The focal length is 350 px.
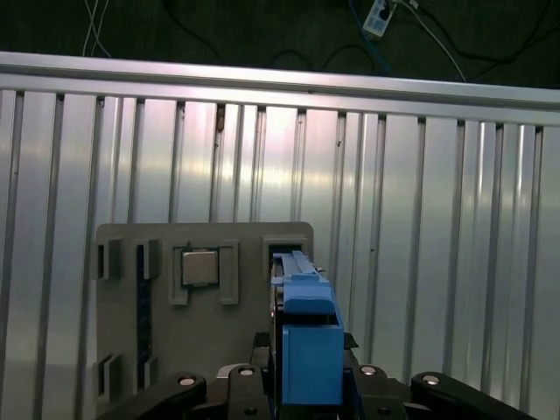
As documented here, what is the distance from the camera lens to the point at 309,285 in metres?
0.13

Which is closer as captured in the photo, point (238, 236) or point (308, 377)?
point (308, 377)

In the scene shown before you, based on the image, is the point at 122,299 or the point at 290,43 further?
the point at 290,43

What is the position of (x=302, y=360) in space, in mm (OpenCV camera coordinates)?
(8, 50, 117)

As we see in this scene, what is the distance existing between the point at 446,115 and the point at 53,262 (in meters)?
0.41

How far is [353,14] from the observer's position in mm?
1174

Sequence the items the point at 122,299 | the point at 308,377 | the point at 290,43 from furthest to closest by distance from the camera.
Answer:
the point at 290,43, the point at 122,299, the point at 308,377

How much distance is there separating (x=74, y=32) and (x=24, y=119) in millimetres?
1114

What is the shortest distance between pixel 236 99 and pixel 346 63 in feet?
3.18

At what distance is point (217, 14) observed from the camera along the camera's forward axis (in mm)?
1181

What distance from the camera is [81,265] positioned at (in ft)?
1.11

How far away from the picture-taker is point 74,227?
1.110ft

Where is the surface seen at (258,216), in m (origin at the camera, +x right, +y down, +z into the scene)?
(-0.019, 0.002, 0.340)

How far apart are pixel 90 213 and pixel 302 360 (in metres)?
0.30

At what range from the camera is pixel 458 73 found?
3.885 feet

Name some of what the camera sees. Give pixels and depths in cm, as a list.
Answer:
- stand (123,306): 32.8 cm
- square chip (199,267): 32.1 cm

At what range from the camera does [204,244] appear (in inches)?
12.94

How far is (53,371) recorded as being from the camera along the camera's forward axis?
336mm
